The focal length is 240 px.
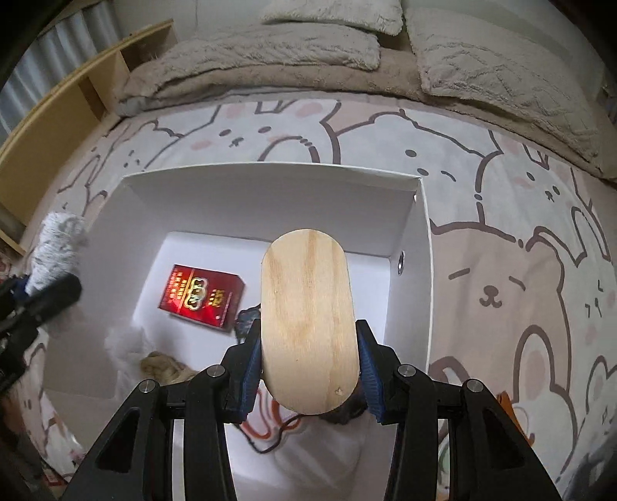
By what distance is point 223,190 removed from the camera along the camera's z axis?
0.641 feet

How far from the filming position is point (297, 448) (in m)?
0.167

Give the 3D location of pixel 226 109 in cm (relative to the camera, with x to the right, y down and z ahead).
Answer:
(-19.0, -35.4, 43.2)

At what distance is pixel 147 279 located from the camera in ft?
0.865

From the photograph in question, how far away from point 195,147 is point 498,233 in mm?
525

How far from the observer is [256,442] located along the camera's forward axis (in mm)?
170

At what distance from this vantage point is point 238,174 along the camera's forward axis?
174 mm

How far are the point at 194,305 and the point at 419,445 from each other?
0.739 ft

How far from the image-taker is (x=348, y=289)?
0.356 ft

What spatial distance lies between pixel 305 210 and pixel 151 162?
40.8 cm

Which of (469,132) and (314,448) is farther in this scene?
(469,132)

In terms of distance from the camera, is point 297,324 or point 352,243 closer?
point 297,324

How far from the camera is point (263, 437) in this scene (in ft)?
0.560

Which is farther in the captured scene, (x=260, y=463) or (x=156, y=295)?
(x=156, y=295)

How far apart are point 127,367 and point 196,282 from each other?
131 millimetres

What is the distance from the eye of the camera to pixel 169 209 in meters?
0.241

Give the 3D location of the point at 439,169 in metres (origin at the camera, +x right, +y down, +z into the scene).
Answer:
(0.192, -0.143, 0.299)

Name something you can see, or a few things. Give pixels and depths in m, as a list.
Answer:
- oval wooden board (309, 320): 0.101 m
